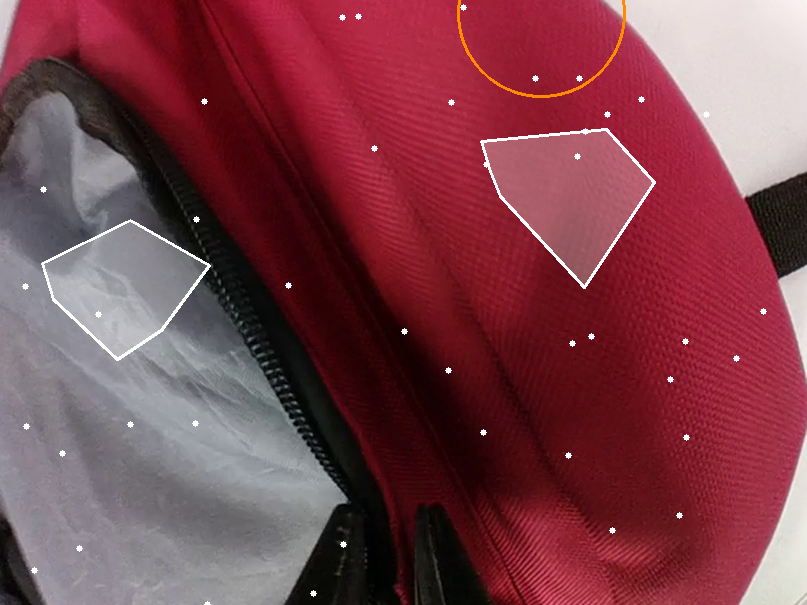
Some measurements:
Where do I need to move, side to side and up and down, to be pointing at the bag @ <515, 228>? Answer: 0.016 m right, then 0.064 m up.
